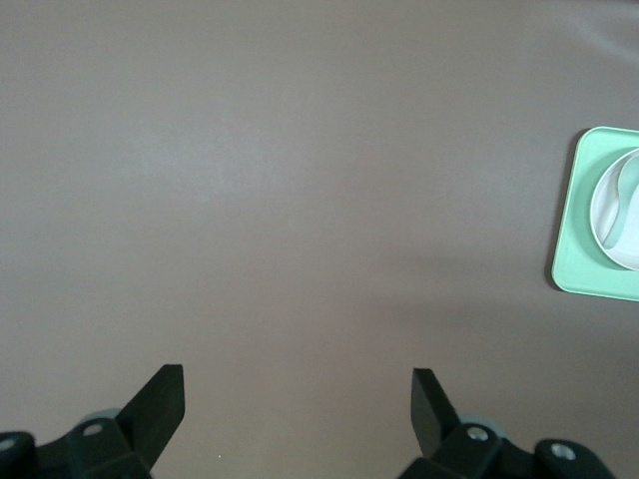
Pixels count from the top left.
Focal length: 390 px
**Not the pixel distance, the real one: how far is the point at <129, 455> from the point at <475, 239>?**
roughly 616 millimeters

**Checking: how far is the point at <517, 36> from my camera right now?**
It's about 599 millimeters away.

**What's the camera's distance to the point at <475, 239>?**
Approximately 630 millimeters.

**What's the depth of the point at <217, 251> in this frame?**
639 millimeters from the camera.

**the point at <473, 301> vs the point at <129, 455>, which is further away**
I'd go with the point at <473, 301>.

